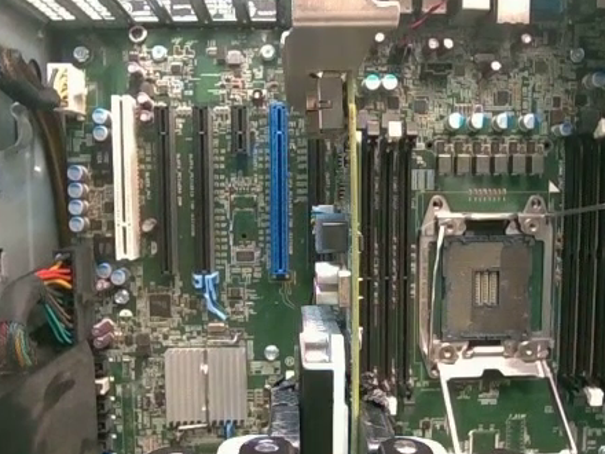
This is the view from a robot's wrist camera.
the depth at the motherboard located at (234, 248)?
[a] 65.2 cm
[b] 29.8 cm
b
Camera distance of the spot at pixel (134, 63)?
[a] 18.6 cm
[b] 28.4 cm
b
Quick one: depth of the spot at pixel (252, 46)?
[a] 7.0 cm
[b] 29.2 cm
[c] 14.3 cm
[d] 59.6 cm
b
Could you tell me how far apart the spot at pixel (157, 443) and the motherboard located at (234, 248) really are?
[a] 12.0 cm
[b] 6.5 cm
a
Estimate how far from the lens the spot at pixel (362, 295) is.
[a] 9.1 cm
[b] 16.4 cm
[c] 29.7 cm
c
